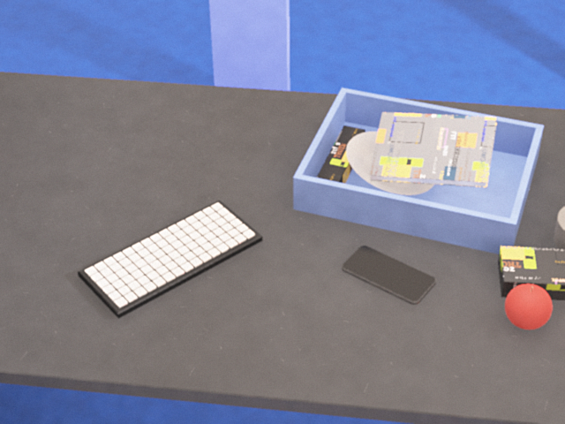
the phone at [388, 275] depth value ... 1.84 m
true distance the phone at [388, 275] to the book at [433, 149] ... 0.27 m
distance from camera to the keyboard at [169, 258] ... 1.87 m
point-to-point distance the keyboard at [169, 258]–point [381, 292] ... 0.37 m
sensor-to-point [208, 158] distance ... 2.11 m
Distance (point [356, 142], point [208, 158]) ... 0.29 m
